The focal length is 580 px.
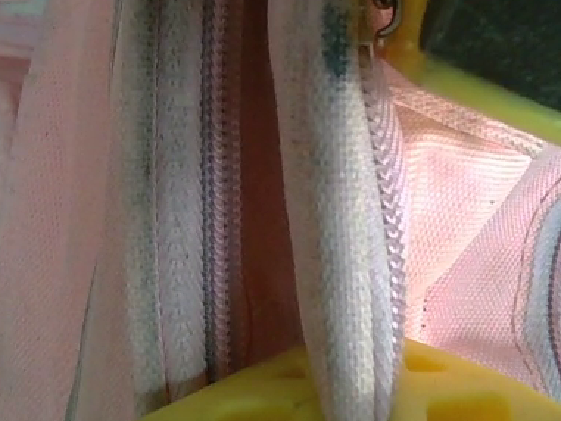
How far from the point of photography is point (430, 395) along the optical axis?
7.4cm

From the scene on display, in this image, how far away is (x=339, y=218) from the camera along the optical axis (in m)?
0.065

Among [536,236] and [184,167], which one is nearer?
[184,167]

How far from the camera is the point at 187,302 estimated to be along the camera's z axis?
0.084 metres

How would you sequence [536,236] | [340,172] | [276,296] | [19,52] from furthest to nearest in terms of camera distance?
1. [19,52]
2. [536,236]
3. [276,296]
4. [340,172]

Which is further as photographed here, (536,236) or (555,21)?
(536,236)

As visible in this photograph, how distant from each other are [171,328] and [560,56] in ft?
0.202

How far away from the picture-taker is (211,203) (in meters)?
0.083

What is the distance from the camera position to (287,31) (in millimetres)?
66

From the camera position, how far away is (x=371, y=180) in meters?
0.066

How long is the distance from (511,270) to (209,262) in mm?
93

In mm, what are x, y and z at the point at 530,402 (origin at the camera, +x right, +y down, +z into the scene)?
(31, 23, 70)

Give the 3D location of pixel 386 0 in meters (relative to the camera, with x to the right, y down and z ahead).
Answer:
(0.012, -0.023, 0.063)

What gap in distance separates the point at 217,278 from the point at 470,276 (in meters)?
0.084

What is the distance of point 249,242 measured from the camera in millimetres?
88

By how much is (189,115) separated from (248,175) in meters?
0.012

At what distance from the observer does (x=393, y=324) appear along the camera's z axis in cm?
6.9

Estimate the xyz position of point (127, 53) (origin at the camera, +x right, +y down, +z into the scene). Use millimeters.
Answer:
(-21, -22, 80)

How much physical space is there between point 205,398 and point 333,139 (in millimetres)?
36

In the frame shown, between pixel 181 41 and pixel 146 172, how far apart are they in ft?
0.061

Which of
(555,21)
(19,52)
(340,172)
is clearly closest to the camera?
(555,21)

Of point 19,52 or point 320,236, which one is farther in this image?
point 19,52

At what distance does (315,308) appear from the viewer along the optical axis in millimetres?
68
